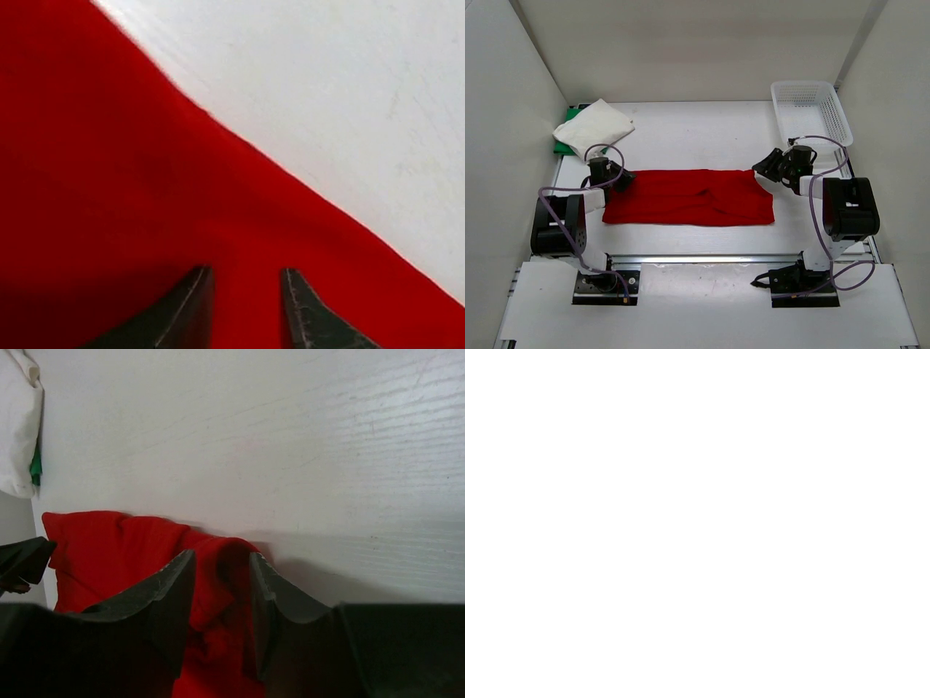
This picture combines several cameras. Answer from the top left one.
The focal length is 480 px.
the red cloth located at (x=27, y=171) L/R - left
